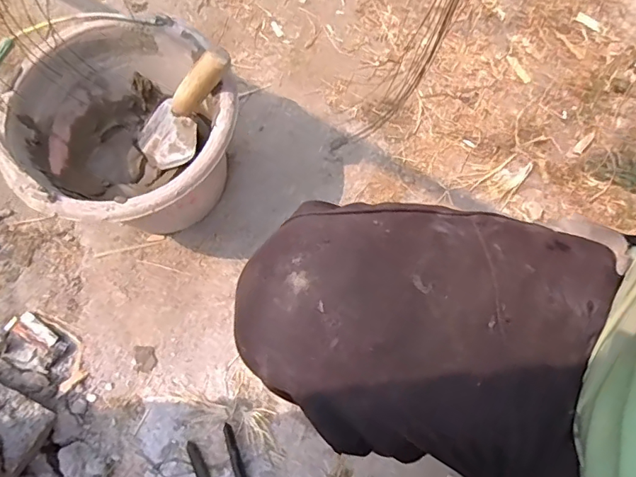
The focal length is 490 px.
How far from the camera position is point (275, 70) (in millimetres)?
830

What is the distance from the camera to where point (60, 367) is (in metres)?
0.659

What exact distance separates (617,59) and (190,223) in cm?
79.8

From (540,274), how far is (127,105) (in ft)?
2.032

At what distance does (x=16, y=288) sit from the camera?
27.29 inches

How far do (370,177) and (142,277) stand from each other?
0.377 m

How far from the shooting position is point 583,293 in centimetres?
36.5

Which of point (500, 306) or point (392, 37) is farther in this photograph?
point (392, 37)

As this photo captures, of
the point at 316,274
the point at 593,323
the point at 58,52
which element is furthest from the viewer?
the point at 58,52

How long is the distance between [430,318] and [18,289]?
632 millimetres

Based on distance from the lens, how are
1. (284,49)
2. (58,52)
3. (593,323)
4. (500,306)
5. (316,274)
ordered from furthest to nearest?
1. (284,49)
2. (58,52)
3. (593,323)
4. (500,306)
5. (316,274)

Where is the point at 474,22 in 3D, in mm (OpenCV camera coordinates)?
(283, -392, 882)

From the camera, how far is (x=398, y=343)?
0.965ft

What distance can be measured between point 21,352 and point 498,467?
60.9 centimetres

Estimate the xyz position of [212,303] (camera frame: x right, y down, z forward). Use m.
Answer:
(-0.150, 0.092, 0.693)

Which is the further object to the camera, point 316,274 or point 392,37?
point 392,37

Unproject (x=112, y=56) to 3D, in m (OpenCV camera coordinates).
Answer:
(-0.276, -0.245, 0.655)

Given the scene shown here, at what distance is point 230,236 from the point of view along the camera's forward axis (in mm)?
722

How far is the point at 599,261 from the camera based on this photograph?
0.400 meters

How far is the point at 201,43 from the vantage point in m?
0.598

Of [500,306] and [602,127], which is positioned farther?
[602,127]

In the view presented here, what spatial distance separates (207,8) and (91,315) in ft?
1.827

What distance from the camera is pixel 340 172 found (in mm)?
772
